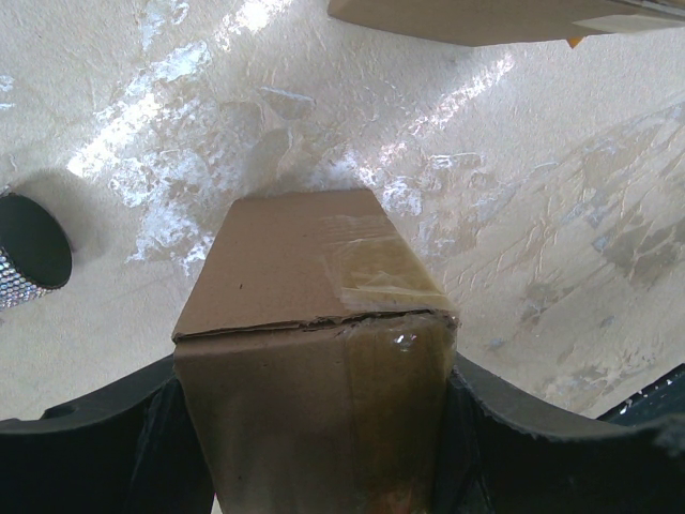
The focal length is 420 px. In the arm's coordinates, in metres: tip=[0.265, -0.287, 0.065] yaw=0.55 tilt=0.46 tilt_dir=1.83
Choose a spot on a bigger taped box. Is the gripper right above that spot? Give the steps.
Bigger taped box: pixel (315, 336)
Spot straight below the gripper: (326, 329)
Error right in the image ≈ -0.007 m
Error up in the image ≈ 0.032 m
Image right, in the arm's axes = (cos(yaw), sin(yaw)) = (cos(0.55), sin(0.55)) = (0.853, 0.523)
Image up, in the arm's axes = (-sin(yaw), cos(yaw)) = (-0.523, 0.853)
Move = error right * image right + error up * image up = -0.007 * (0.853, 0.523) + 0.032 * (-0.523, 0.853) = (-0.023, 0.024) m
Goal = tip + move = (0.265, -0.287) + (-0.023, 0.024) = (0.242, -0.263) m
Length of the move = sqrt((-0.023)^2 + 0.024^2) = 0.033 m
Lined up (within 0.02 m)? 0.033 >= 0.02, so no
